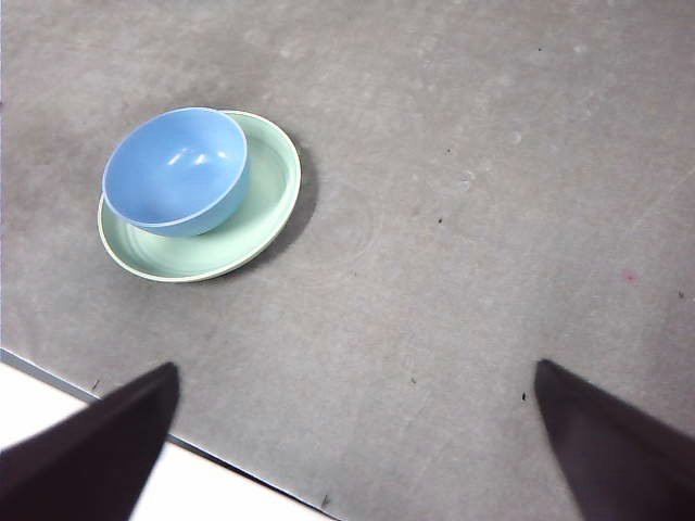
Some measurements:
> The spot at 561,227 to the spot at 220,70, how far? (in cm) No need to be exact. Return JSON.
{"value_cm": 43}
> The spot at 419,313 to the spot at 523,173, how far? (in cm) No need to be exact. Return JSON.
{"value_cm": 17}
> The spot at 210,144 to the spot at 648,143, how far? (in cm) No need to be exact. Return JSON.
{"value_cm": 42}
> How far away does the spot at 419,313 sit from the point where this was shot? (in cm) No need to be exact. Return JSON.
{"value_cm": 41}
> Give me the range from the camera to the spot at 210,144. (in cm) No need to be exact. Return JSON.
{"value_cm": 49}
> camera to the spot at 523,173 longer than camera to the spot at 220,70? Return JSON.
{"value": false}
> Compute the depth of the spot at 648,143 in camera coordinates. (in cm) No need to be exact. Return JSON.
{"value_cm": 45}
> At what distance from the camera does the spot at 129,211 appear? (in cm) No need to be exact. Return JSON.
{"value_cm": 45}
